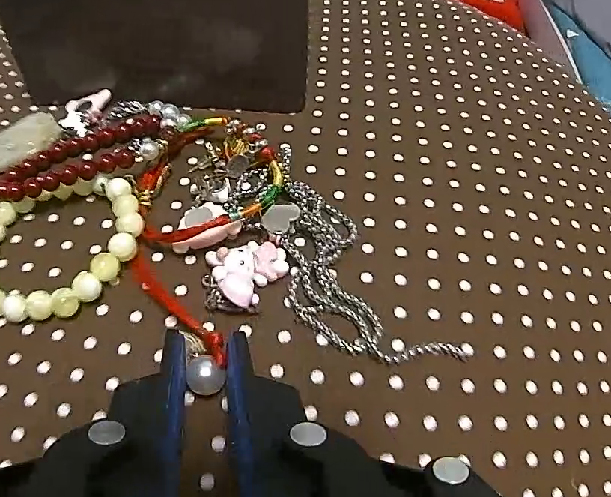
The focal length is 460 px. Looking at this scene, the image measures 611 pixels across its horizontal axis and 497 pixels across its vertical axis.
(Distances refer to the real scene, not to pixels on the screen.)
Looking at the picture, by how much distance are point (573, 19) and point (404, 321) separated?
1223 mm

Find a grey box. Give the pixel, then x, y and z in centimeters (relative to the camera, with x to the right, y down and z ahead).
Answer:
[163,5], at (-5.1, -9.5, 15.7)

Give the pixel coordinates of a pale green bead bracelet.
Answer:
(55, 260)

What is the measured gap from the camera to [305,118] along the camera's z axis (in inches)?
7.81

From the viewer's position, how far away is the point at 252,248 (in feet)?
0.500

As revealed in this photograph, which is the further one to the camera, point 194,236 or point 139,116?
point 139,116

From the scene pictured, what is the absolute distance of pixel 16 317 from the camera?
127 millimetres

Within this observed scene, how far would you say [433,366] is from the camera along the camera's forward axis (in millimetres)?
136

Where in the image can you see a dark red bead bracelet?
(73, 170)

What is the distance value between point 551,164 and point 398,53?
0.333 ft

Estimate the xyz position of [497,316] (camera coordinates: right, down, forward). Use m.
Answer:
(0.066, 0.023, 0.148)

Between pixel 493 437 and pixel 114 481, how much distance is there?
0.109 metres

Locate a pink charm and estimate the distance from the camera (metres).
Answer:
(245, 271), 0.143 metres

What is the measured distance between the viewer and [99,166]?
15.5 cm

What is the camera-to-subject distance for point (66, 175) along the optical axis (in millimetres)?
152

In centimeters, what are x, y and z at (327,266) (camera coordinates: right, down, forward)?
(0.7, 0.6, 15.3)

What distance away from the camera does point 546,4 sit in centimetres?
105.2

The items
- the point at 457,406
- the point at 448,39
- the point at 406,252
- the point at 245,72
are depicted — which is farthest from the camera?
the point at 448,39

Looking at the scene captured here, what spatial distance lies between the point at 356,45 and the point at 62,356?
211 millimetres

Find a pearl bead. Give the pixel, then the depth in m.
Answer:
[208,376], 0.122 m

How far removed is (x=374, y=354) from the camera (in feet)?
0.449

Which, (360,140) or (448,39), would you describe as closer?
(360,140)

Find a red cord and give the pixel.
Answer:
[170,303]
